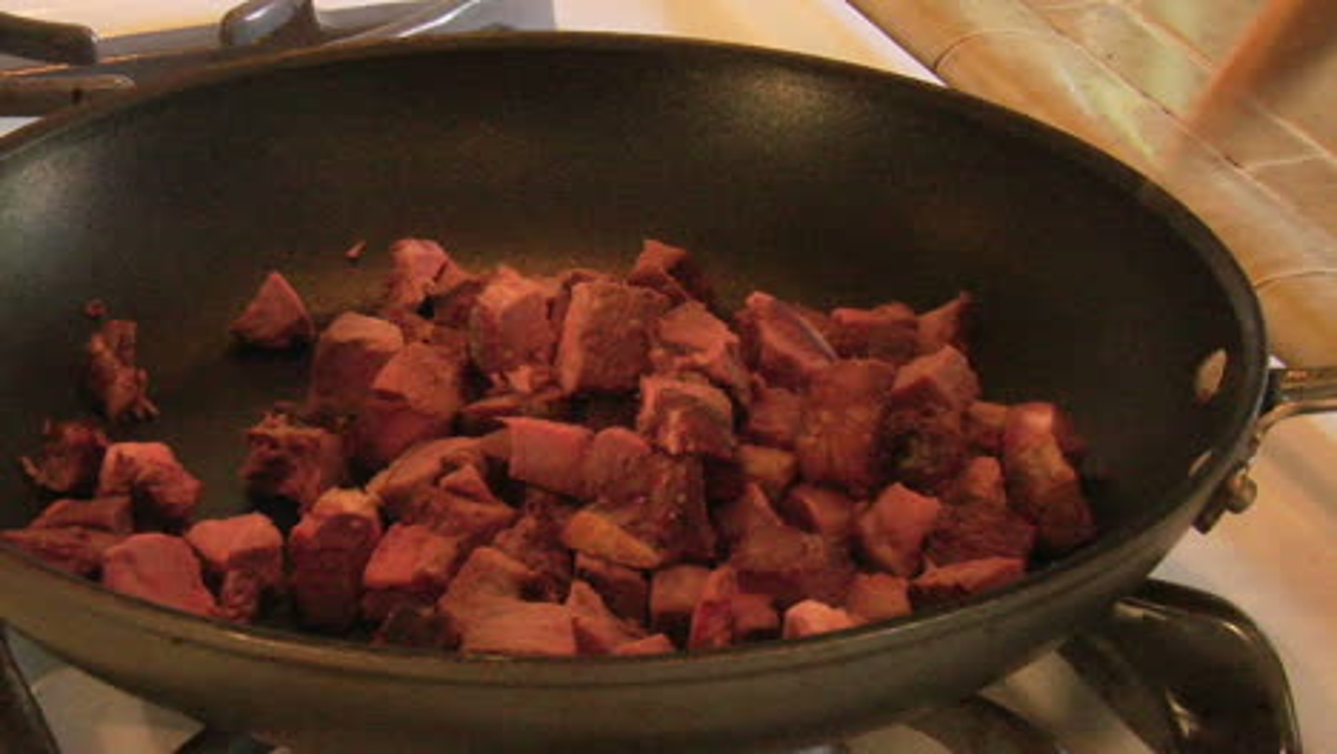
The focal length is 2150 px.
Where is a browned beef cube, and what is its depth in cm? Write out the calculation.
Location: (1044, 486)
Endpoints: (1009, 412), (1072, 546)
Size in pixels = √((1072 − 1009)² + (546 − 412)²) = 148 px
Actual size ≈ 3.2 cm
Distance from the camera = focal length × actual size ÷ size in pixels = 2150 × 3.2 ÷ 148 = 46.5 cm
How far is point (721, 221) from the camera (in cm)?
55.9
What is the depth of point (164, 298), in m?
0.528
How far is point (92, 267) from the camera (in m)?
0.512
